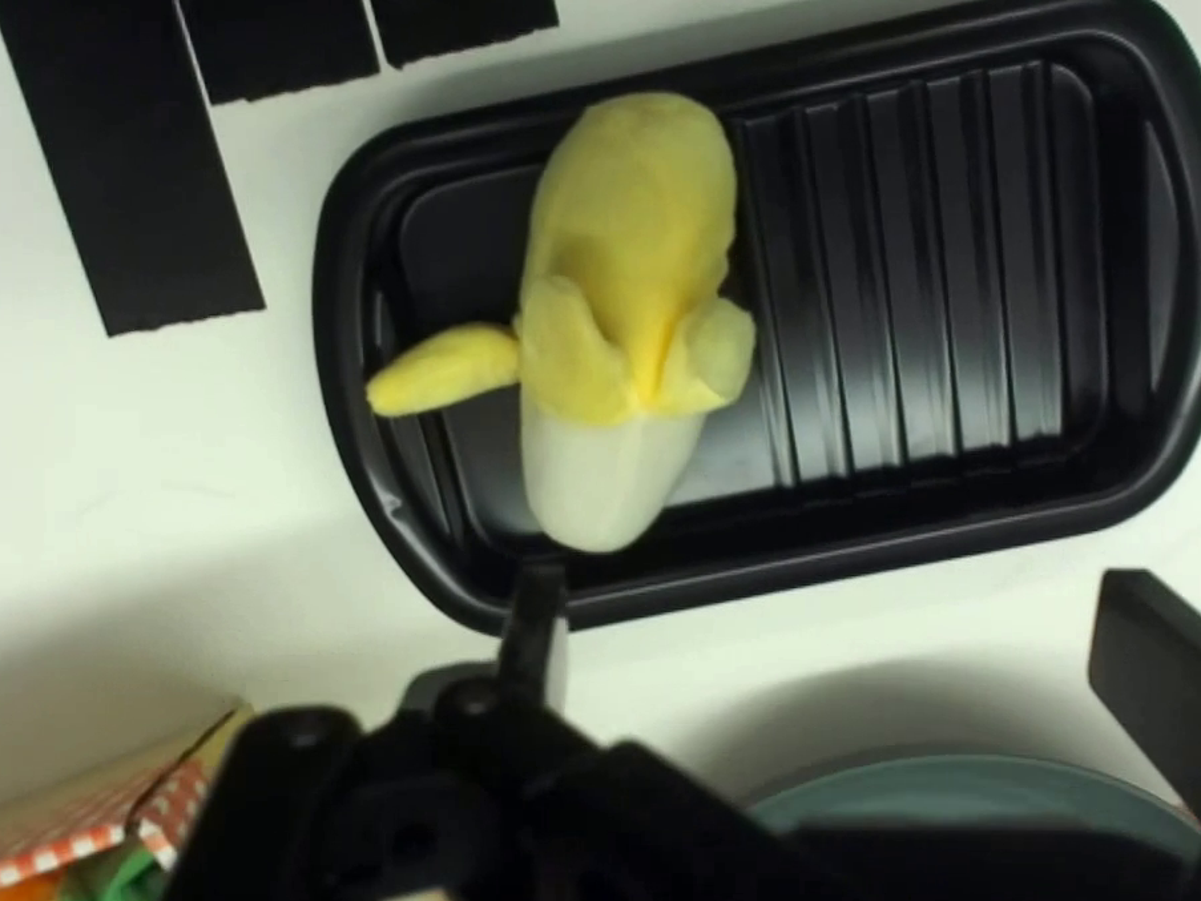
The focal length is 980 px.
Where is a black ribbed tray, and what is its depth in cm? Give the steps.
Location: (882, 555)
Edges: (731, 54), (836, 579)
Size in pixels = sqrt((836 - 731)^2 + (579 - 54)^2) = 535 px
Physical size ≈ 15.1 cm
Distance from the camera = focal length * physical size / size in pixels = 980 * 15.1 / 535 = 27.7 cm
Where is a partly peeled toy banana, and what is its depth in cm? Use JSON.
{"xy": [629, 254], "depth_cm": 22.9}
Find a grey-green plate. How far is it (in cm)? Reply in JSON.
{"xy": [963, 784], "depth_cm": 33.8}
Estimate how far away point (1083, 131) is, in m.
0.28
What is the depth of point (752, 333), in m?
0.24
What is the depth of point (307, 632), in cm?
33.3
